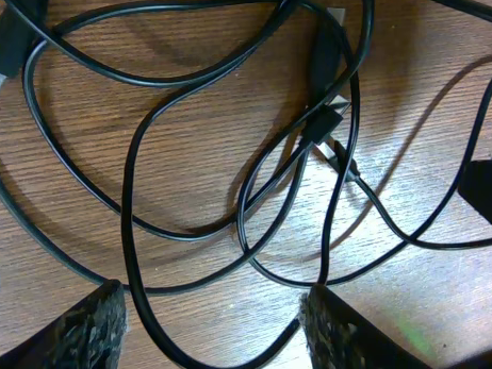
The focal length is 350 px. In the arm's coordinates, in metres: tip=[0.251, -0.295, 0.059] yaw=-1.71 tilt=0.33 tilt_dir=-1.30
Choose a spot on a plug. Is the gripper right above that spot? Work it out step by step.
Plug: pixel (3, 49)
Going straight down, the gripper lands at: (176, 204)
Error right in the image ~ -0.056 m
Error up in the image ~ 0.066 m
Image right, in the arm's axes = (cos(yaw), sin(yaw)) = (cos(-1.71), sin(-1.71)) = (-0.139, -0.990)
Image up, in the arm's axes = (-sin(yaw), cos(yaw)) = (0.990, -0.139)
Move = error right * image right + error up * image up = -0.056 * (-0.139, -0.990) + 0.066 * (0.990, -0.139) = (0.073, 0.046) m
Goal = tip + move = (0.251, -0.295) + (0.073, 0.046) = (0.324, -0.249) m
Distance to move = sqrt(0.073**2 + 0.046**2) = 0.086 m
Lined up (within 0.02 m)? 0.086 >= 0.02, so no
